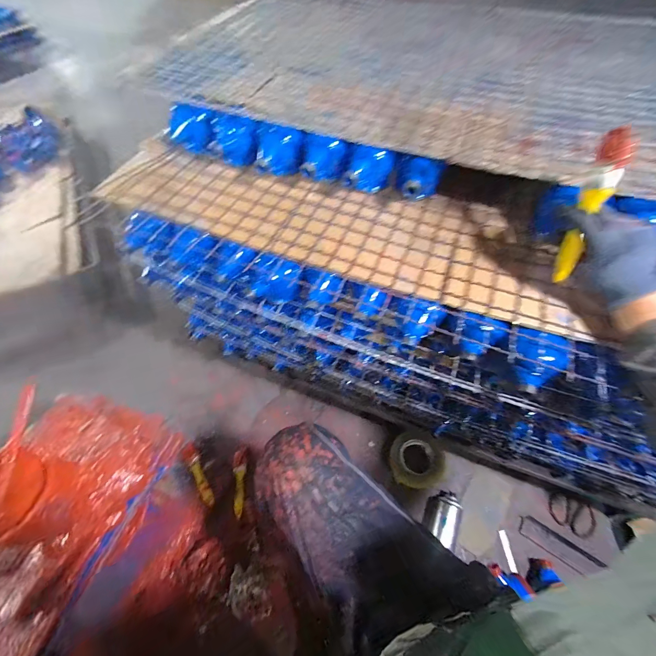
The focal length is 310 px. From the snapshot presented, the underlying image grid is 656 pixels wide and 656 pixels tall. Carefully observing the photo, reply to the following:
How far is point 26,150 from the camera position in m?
1.570

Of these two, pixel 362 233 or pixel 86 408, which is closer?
pixel 362 233

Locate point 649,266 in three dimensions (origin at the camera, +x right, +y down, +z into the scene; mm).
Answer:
(412, -79, 395)

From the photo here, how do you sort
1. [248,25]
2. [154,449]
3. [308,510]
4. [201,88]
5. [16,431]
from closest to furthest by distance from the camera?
[308,510] < [16,431] < [201,88] < [154,449] < [248,25]

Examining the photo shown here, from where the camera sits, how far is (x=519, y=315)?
44.9 cm

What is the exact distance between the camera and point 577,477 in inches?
28.48

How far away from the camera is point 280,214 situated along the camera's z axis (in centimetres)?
55.2

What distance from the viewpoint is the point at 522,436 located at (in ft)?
2.212

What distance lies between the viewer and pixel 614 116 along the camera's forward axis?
494mm

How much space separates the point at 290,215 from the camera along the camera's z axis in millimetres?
552

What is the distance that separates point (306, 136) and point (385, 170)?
5.93 inches

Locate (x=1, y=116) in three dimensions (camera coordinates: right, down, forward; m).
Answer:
(-1.742, -1.126, 1.649)

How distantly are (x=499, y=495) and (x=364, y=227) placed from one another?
79.1 centimetres

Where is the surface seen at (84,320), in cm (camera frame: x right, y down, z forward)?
(-92.2, -2.7, 117.3)

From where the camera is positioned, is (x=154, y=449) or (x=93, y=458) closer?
(x=93, y=458)

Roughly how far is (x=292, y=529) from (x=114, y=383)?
3.729 feet

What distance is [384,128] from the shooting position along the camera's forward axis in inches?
20.58

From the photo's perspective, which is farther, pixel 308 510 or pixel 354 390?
pixel 354 390

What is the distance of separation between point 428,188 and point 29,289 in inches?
53.14

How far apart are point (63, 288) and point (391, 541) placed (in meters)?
1.330

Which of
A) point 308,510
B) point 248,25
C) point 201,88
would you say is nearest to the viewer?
point 308,510

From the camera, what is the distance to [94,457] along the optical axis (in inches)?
21.60

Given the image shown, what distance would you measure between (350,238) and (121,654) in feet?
3.131
